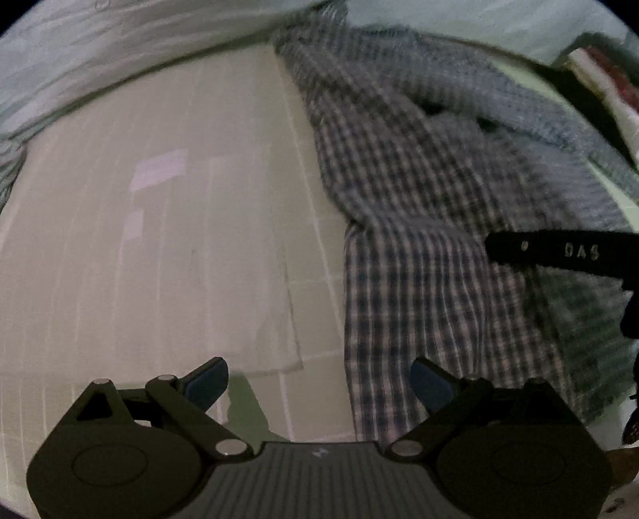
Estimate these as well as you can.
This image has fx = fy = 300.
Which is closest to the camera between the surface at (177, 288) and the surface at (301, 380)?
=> The surface at (301, 380).
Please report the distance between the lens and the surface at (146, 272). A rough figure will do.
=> 18 cm.
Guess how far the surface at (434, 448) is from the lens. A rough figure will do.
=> 5 cm.
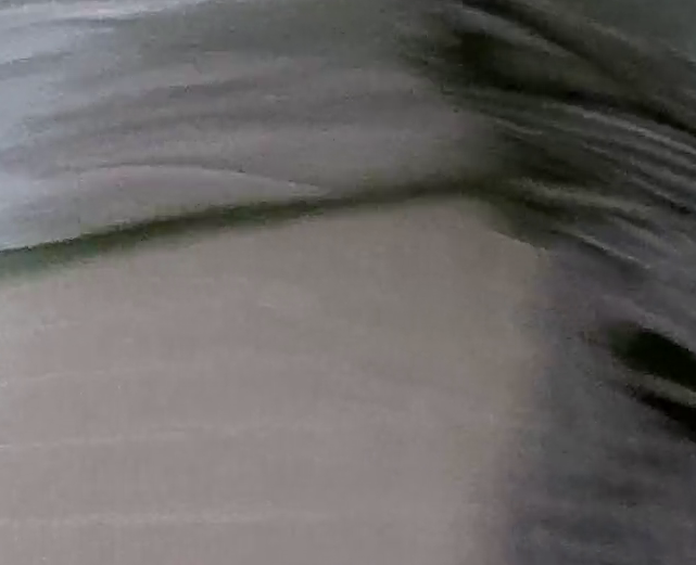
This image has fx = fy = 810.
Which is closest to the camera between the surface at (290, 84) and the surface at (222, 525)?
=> The surface at (222, 525).
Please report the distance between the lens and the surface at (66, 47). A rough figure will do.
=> 46 cm.
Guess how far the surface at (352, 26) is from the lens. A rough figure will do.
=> 42 cm.
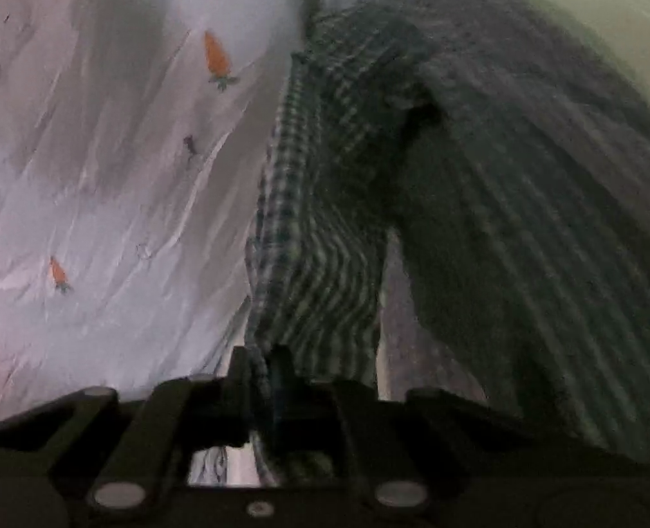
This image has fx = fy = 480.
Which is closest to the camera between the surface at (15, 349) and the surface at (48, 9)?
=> The surface at (48, 9).
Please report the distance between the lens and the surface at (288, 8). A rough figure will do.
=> 40 cm.
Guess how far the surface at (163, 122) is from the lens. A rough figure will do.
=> 48 cm.
